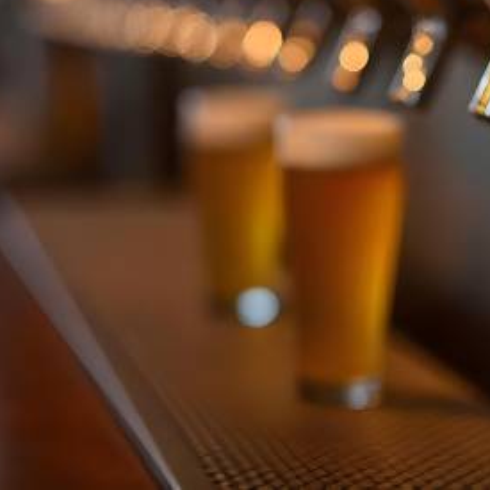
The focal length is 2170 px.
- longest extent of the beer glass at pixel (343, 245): 6 inches
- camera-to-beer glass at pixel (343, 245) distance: 43 inches
